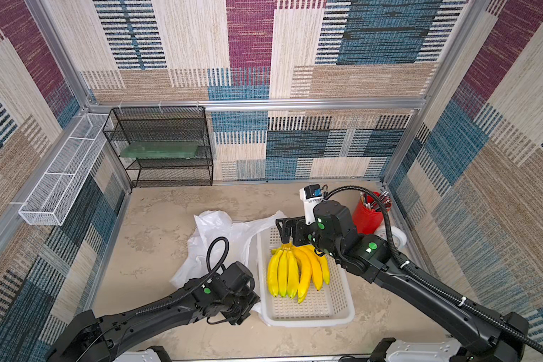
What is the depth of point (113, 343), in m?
0.428
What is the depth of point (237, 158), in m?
1.177
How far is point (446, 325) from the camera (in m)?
0.446
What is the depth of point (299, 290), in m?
0.840
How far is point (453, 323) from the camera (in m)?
0.434
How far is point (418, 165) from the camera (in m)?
1.048
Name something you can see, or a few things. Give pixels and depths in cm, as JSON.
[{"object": "white wire mesh tray", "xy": [71, 174], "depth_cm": 72.2}, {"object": "green board on shelf", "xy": [135, 150], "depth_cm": 100.9}, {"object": "black wire mesh shelf", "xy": [158, 150], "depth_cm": 95.8}]
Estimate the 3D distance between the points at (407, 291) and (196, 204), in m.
0.875
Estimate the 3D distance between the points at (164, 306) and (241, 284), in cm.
19.0
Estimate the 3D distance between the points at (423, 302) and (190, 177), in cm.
103.0
